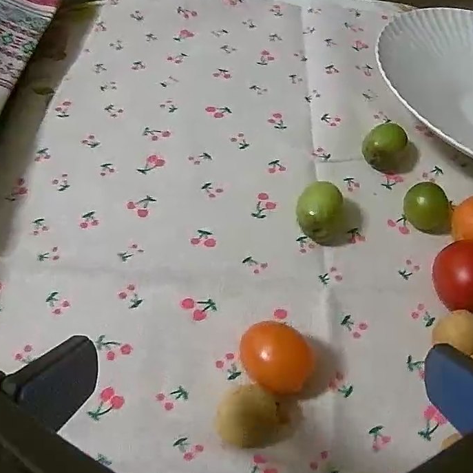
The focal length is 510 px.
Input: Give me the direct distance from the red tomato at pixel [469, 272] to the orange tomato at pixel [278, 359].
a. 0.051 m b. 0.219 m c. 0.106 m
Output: c
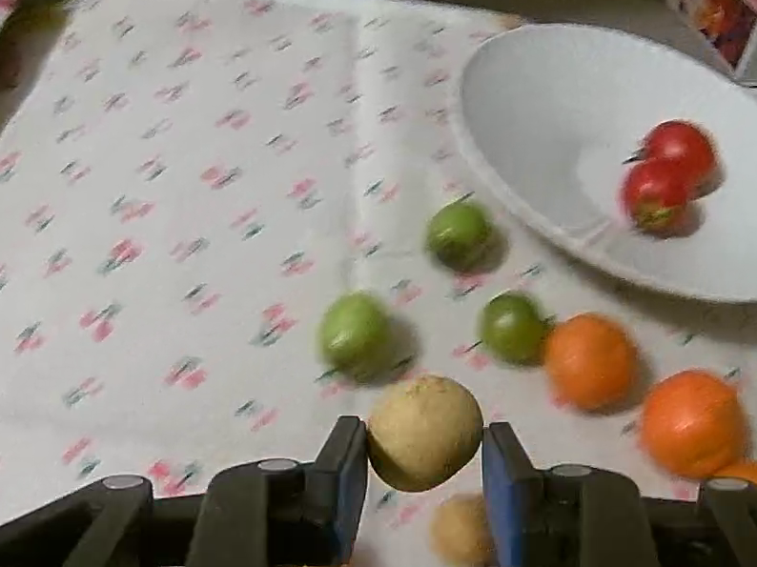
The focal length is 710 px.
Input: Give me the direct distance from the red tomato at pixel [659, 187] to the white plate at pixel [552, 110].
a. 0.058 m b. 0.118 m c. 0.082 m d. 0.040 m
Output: c
